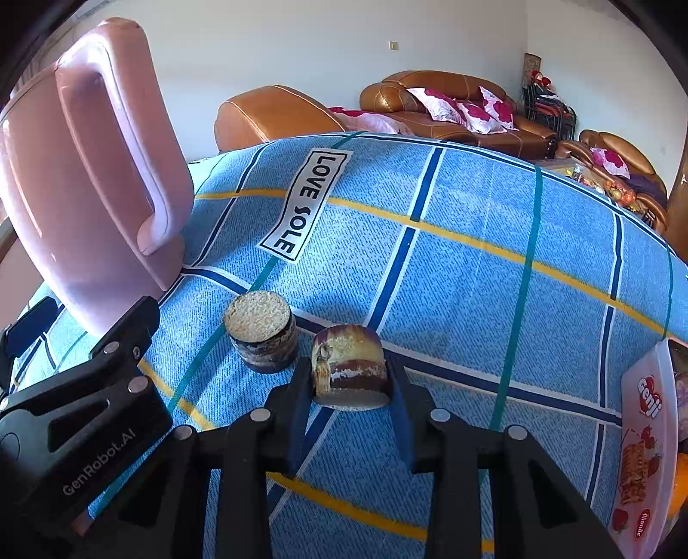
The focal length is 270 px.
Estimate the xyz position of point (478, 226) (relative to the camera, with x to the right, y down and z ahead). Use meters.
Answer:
(0.083, -0.044, 0.148)

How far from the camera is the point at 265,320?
117 mm

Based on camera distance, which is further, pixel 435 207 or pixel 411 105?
pixel 411 105

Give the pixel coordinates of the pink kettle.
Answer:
(86, 180)

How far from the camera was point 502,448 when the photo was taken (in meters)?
0.060

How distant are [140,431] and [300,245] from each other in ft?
0.466

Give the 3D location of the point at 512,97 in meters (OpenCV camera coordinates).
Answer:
(2.111, -2.541, 2.143)

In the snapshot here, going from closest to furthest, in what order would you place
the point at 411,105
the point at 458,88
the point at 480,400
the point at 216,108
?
the point at 480,400
the point at 216,108
the point at 411,105
the point at 458,88

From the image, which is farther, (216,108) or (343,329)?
(216,108)

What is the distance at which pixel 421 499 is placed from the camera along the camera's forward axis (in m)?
0.085

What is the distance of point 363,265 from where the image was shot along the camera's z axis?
155 mm

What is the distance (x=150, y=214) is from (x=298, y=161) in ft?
0.406

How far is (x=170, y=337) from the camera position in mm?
143

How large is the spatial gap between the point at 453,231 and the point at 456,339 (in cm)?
6.7

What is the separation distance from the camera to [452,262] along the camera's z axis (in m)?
0.146

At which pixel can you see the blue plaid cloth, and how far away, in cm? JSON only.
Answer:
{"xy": [473, 265], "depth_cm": 14.3}

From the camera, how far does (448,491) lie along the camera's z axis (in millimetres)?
46

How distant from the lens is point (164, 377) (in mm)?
125

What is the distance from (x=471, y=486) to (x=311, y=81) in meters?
2.315
